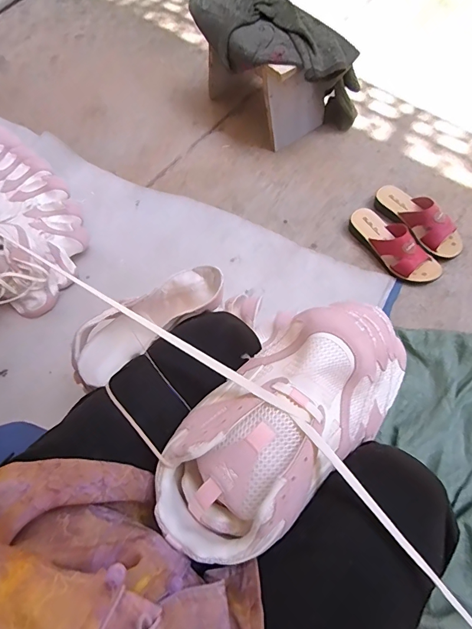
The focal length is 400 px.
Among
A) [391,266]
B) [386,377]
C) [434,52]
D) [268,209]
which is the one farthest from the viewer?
[434,52]

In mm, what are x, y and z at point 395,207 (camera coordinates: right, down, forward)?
(374, -252, 933)

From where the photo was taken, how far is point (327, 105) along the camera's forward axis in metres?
1.082

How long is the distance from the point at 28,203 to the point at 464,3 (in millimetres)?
1569

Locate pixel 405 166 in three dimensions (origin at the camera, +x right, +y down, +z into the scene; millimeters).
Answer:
(438, -384, 1025)

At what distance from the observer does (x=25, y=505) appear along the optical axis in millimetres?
306

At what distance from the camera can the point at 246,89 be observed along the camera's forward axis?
3.866 ft

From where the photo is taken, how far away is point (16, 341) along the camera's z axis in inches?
35.16

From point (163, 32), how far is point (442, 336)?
1.305 m

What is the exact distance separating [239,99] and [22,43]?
2.692ft

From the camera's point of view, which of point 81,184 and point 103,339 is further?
point 81,184

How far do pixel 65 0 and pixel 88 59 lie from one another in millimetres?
388

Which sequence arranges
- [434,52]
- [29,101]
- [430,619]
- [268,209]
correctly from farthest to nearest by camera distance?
[434,52] → [29,101] → [268,209] → [430,619]

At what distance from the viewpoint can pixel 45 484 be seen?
0.332m

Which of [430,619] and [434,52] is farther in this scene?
[434,52]

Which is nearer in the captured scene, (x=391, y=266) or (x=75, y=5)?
(x=391, y=266)

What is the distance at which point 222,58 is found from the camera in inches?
37.96

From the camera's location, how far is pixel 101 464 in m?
0.360

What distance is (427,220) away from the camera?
868mm

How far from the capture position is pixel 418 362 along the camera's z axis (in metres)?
0.780

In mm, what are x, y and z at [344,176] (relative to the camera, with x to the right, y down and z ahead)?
(279, -355, 1021)

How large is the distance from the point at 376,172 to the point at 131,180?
0.644 metres

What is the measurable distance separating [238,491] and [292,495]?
43 mm
